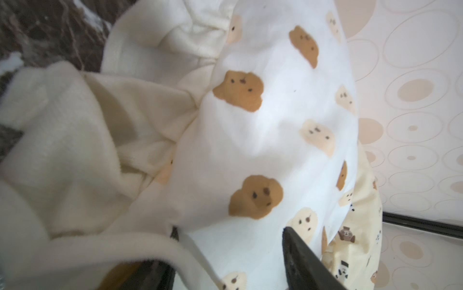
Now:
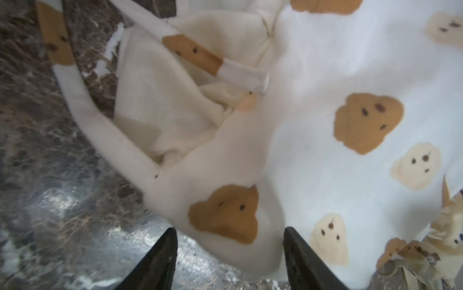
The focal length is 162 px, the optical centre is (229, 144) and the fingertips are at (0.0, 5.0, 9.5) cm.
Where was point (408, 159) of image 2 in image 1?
[296, 220]
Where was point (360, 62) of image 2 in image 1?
[260, 147]
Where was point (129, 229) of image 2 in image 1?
out of view
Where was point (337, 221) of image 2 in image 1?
[241, 276]
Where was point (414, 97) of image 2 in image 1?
[293, 181]
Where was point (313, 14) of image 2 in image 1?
[228, 104]
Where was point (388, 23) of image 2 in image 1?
[280, 121]
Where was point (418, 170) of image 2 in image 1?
[303, 229]
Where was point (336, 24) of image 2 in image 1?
[243, 116]
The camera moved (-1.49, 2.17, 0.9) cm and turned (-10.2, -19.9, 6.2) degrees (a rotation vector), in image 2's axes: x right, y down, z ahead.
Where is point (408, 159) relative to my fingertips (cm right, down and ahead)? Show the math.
Same point in image 1: (296, 220)
Lens distortion: small, but non-square pixels can throw off triangulation
Depth ≈ 11.5 cm
Right of the camera = (x − centre x) × depth / focal length = (408 − 229) × 11.5 / 162 = 12.7 cm
Down from the camera = (y − centre y) × depth / focal length = (159 − 144) × 11.5 / 162 = 1.1 cm
Offset = (right, down, depth) − fingertips = (12.7, 1.1, 11.5) − (0.0, 5.0, 9.5) = (12.7, -3.9, 2.0) cm
Between the fingers? no
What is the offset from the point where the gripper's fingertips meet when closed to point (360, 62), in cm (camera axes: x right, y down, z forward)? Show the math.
Same point in image 1: (260, 147)
Lens distortion: small, but non-square pixels can throw off triangulation
Depth ≈ 8.6 cm
Right of the camera ≈ 7.0 cm
Down from the camera ≈ -4.1 cm
Offset = (right, down, depth) − fingertips = (7.0, -4.1, 8.6) − (0.0, 5.0, 9.5) = (7.0, -9.1, -0.9) cm
Between the fingers? no
